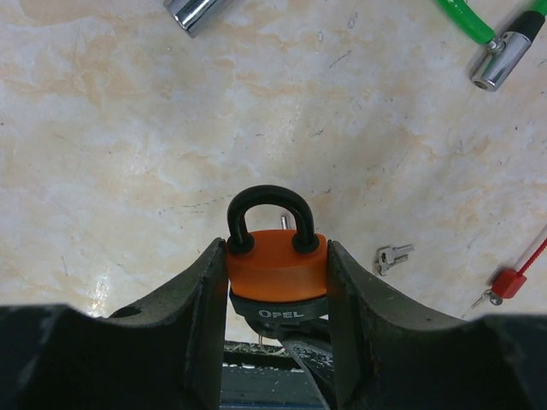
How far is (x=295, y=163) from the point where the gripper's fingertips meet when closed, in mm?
134

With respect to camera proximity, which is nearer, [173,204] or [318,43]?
[318,43]

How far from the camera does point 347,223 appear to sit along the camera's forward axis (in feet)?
1.028

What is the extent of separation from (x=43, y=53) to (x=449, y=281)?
17.08 inches

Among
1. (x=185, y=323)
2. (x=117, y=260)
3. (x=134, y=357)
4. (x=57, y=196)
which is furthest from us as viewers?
(x=117, y=260)

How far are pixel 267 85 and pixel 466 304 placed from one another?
1.224 feet

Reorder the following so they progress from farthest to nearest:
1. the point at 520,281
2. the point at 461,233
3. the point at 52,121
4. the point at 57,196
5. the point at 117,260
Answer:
the point at 520,281, the point at 461,233, the point at 117,260, the point at 57,196, the point at 52,121

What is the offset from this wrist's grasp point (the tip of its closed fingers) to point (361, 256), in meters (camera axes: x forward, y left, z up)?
(0.188, -0.083, -0.033)

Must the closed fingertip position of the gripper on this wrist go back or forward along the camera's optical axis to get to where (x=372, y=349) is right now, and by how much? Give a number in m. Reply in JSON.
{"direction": "back", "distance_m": 0.077}

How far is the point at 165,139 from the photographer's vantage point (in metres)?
0.238

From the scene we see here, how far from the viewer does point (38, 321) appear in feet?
0.114

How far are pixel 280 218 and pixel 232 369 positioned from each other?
193mm

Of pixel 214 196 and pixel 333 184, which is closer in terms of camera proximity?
pixel 214 196

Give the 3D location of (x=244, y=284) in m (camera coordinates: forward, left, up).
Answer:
(0.141, 0.014, -0.033)

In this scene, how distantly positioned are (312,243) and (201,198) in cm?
15.2

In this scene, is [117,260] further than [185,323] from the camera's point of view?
Yes

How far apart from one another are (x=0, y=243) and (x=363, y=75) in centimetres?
29.8

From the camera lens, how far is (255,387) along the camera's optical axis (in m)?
0.390

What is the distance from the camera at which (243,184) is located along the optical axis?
0.883ft

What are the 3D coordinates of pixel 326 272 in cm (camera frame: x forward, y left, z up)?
(13.9, -2.0, -2.8)

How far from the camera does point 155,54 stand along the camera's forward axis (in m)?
0.212

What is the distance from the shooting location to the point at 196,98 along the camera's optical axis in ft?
0.756

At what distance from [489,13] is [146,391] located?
1.062ft

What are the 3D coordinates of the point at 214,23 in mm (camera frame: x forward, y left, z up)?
(212, 40, 117)

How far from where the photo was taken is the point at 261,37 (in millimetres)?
223

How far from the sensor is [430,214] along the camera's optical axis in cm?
33.4

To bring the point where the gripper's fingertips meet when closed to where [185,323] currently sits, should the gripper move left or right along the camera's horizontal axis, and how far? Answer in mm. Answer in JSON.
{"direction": "left", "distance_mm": 22}
